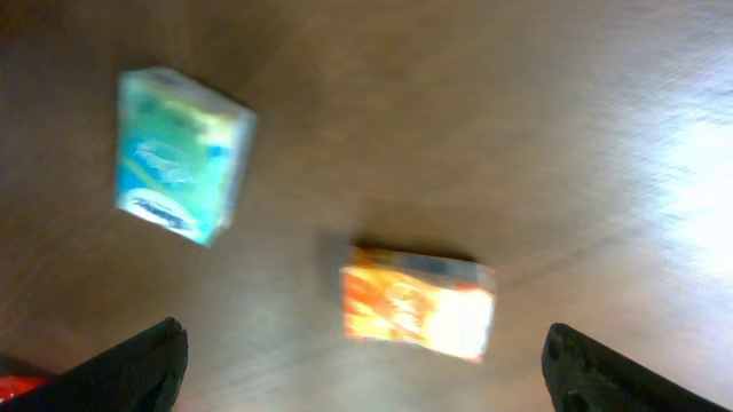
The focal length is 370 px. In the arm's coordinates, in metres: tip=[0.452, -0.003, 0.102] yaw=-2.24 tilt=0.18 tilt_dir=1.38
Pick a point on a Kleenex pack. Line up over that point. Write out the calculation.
Kleenex pack: at (187, 129)
Going straight down, the gripper lands at: (398, 171)
Offset right in the picture ~ -0.090 m
Offset up in the picture ~ 0.027 m
Picture right, in the arm's axes = (cos(yaw), sin(yaw)) = (cos(-2.24), sin(-2.24)) = (-0.620, -0.784)
Picture up, in the arm's axes = (-sin(yaw), cos(yaw)) = (0.784, -0.620)
Move = offset right * picture right + offset up * picture up = -0.090 * (-0.620, -0.784) + 0.027 * (0.784, -0.620) = (0.077, 0.054) m
New position = tip + move = (0.452, -0.003) + (0.077, 0.054) = (0.529, 0.051) m
Length of the move = sqrt(0.077**2 + 0.054**2) = 0.094 m
Lined up before the move (within 0.02 m)? 0.094 >= 0.02, so no
